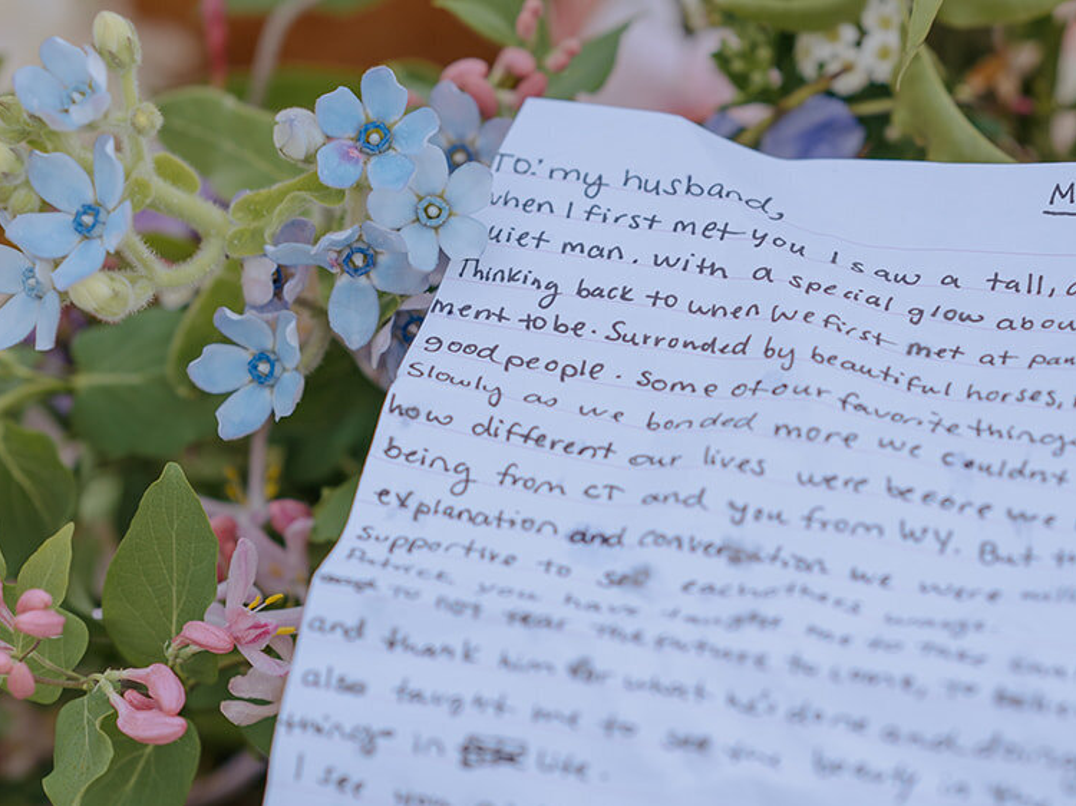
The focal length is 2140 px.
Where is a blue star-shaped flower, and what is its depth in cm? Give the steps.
Location: (75, 212)
Opposite edges: (56, 286), (102, 138)
Span in pixels = sqrt((102 - 56)^2 + (286 - 138)^2) = 155 px
Real span ≈ 2.5 cm
Distance from the camera = focal length * real span / span in pixels = 2140 * 2.5 / 155 = 34.5 cm
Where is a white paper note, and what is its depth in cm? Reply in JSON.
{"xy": [805, 772], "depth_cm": 30.7}
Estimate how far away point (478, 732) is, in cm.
31.3
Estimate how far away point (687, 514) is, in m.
0.332
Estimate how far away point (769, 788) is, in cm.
30.7
